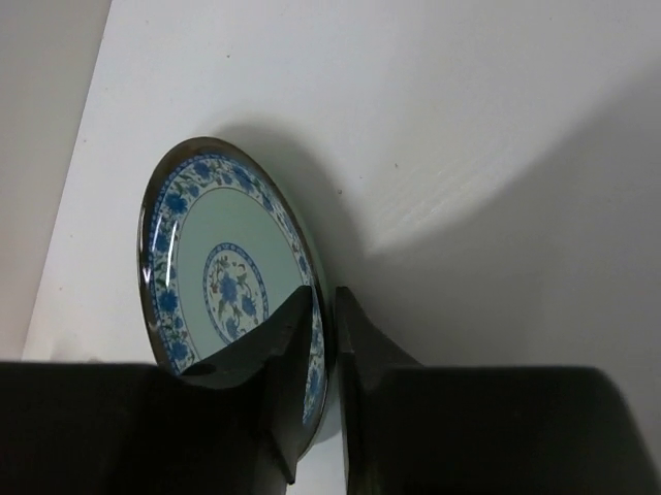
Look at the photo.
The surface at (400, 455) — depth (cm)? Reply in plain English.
The surface at (400, 455) is at a depth of 2.9 centimetres.

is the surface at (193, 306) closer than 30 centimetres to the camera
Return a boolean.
True

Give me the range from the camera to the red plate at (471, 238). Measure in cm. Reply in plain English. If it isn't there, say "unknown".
unknown

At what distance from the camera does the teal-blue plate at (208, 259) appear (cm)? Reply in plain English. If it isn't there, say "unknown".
Seen from the camera, the teal-blue plate at (208, 259) lies at a depth of 19.1 centimetres.

